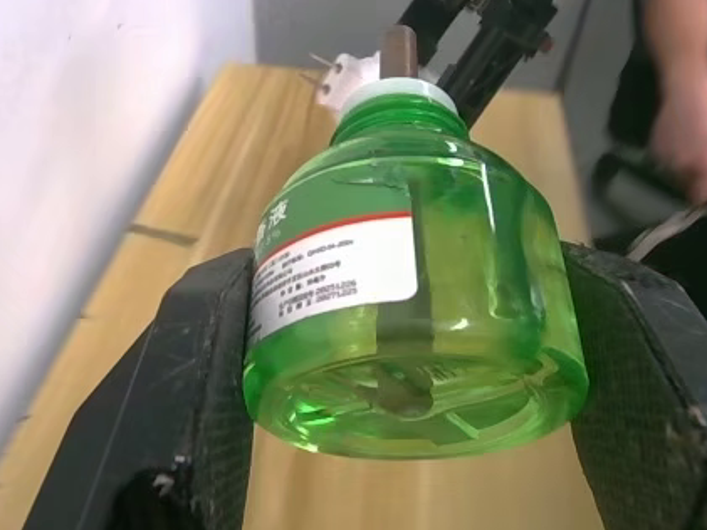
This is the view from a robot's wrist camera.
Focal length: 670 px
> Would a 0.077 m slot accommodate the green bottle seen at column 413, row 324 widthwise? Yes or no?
yes
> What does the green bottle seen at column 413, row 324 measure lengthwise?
0.058 m
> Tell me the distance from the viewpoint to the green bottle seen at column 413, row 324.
0.068 m
